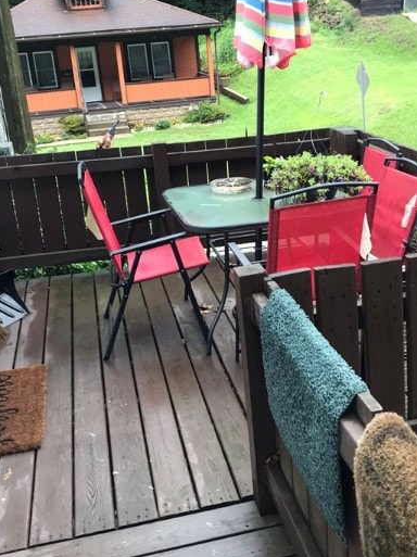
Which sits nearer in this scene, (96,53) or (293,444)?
(293,444)

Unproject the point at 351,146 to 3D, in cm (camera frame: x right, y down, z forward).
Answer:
(114, -106, 483)

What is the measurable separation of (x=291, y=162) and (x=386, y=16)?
26.8 m

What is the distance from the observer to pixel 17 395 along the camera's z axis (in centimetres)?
321

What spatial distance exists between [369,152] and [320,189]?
0.85 meters

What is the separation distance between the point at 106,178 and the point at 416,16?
25911 mm

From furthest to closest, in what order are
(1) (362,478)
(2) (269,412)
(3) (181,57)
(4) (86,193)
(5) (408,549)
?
(3) (181,57) → (4) (86,193) → (2) (269,412) → (1) (362,478) → (5) (408,549)

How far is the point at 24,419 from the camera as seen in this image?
3.00 meters

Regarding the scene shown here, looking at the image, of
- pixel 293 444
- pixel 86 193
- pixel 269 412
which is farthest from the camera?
pixel 86 193

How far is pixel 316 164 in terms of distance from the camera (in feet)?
11.8

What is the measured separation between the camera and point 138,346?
12.0 ft

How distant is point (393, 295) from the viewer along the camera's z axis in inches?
81.4

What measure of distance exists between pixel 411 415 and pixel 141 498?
1086 mm

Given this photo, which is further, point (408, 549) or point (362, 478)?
point (362, 478)

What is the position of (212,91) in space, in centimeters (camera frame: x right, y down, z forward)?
(14, -678, 2210)

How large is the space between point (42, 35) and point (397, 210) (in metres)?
20.1

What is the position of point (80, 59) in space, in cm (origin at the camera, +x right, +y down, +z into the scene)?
(-470, -811, 2275)

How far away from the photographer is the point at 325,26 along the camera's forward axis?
2692 centimetres

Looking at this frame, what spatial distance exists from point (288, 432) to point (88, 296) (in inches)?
114

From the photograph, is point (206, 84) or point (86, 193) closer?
point (86, 193)

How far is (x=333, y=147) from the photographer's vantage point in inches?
195

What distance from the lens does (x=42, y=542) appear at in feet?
7.38

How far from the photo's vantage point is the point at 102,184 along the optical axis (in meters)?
4.79
